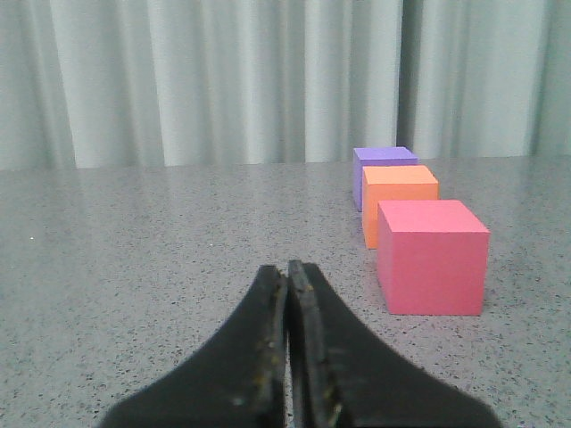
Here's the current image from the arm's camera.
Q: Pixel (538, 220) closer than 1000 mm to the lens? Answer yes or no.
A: yes
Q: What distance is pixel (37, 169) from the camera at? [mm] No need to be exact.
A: 714 mm
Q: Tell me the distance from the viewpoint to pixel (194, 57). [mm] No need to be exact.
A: 678 mm
